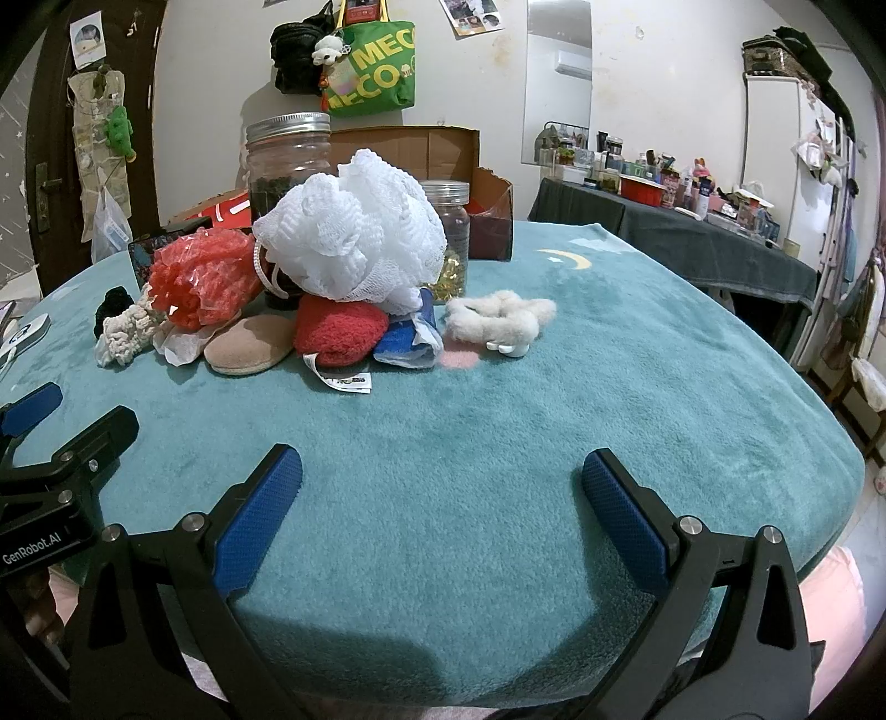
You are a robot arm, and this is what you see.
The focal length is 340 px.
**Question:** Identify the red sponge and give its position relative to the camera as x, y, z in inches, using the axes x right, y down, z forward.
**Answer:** -1.7, -0.4, 5.5

